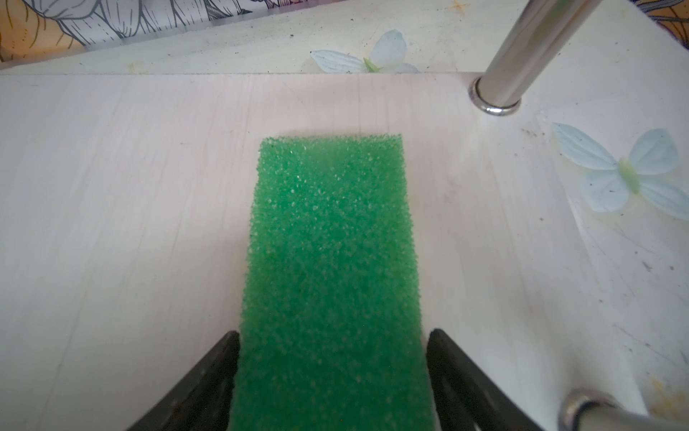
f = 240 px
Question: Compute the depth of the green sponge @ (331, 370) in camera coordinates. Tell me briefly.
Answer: The green sponge @ (331, 370) lies at roughly 8.1 cm from the camera.

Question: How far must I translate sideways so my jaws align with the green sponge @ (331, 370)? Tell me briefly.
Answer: The off-center distance of the green sponge @ (331, 370) from the gripper centerline is 0.1 cm left.

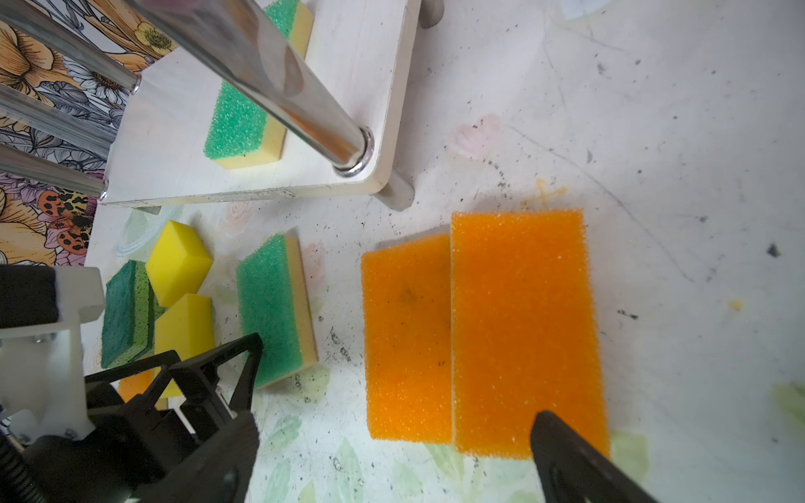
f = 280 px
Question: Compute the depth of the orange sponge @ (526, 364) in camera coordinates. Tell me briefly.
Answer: The orange sponge @ (526, 364) lies at roughly 13.6 cm from the camera.

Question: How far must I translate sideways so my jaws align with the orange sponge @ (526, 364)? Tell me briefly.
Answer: The off-center distance of the orange sponge @ (526, 364) from the gripper centerline is 6.5 cm right.

